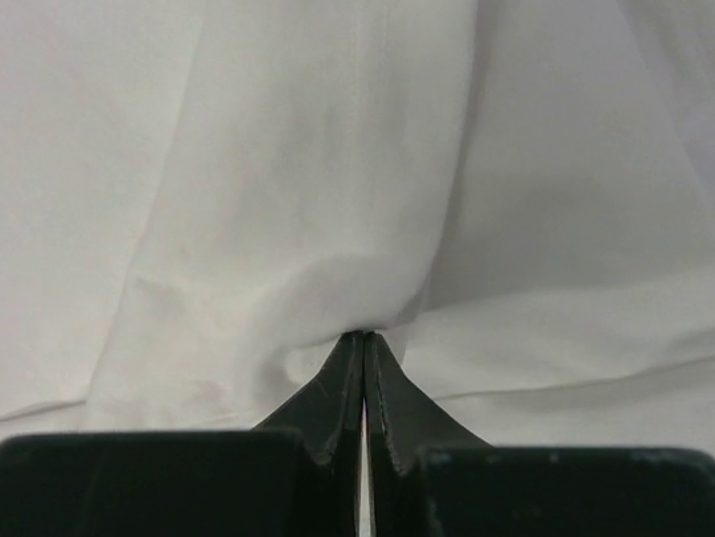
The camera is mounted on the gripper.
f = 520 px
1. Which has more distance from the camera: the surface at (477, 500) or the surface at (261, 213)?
the surface at (261, 213)
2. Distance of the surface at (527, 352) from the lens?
16.3 cm
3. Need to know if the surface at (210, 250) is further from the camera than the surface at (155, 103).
yes
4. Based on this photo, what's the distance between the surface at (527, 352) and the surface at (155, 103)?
13.0 cm
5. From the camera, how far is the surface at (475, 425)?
18.4 cm
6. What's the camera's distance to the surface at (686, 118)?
11.3 cm
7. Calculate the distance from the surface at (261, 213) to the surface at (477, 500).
12.9 cm
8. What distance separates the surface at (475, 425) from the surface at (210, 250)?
10.9 cm
